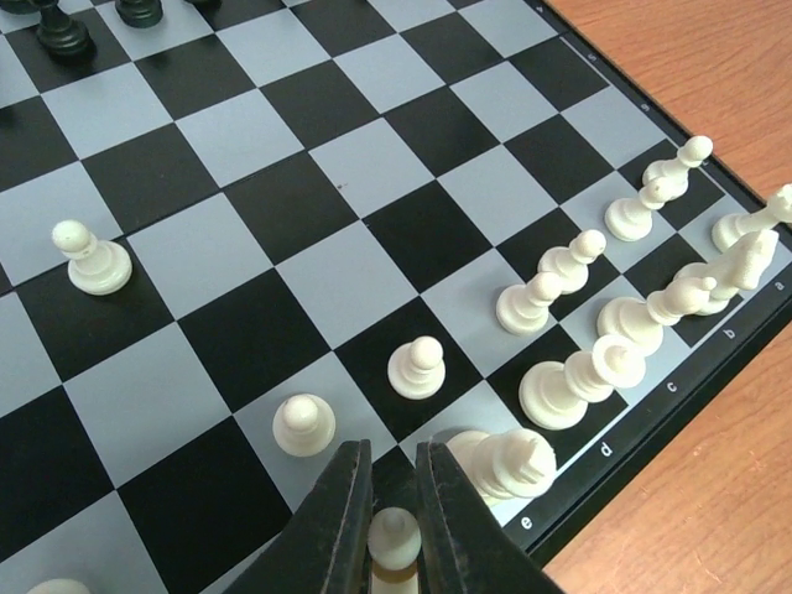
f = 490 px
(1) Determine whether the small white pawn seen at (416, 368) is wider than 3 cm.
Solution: No.
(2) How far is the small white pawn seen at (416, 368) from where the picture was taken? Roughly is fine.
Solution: 12 cm.
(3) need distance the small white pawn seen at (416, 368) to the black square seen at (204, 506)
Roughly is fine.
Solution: 6 cm.
